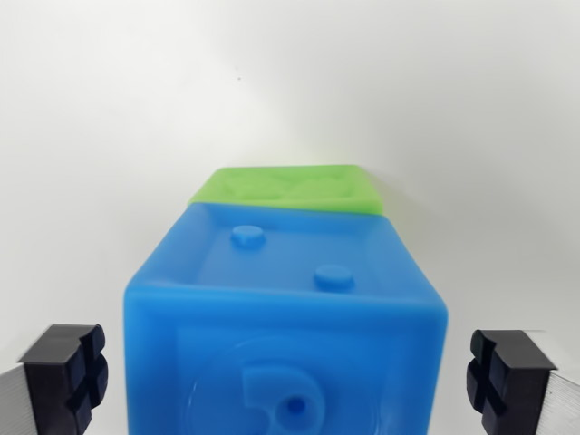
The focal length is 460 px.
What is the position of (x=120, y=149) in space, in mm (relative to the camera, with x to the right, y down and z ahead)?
(-66, -26, 171)

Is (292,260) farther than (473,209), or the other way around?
(473,209)

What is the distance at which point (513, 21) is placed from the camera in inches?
6.22

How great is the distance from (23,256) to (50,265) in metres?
0.011

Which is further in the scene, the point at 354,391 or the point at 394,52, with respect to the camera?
the point at 394,52

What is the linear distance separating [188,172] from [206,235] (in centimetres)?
7.6

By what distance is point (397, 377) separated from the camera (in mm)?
81

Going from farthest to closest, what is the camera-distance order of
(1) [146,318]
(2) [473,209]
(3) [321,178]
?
(2) [473,209]
(3) [321,178]
(1) [146,318]

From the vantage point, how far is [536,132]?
0.555ft

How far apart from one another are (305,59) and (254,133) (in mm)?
32

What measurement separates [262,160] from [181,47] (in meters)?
0.048

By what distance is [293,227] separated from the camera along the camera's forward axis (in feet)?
0.368

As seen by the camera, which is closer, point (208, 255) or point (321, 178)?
point (208, 255)

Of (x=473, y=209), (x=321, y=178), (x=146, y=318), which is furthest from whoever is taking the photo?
(x=473, y=209)

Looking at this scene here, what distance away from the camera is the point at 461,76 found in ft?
0.536

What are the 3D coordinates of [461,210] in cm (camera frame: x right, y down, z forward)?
(6.4, -0.3, 17.8)

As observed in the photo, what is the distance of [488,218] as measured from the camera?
179 millimetres

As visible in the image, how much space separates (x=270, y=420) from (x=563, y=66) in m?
0.155

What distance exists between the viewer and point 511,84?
164 millimetres

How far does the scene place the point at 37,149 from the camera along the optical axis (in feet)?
0.562

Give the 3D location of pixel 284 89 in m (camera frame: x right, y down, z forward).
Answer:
(-0.005, -0.046, 0.165)

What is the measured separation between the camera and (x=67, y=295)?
0.190 metres

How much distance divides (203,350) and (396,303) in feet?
0.112
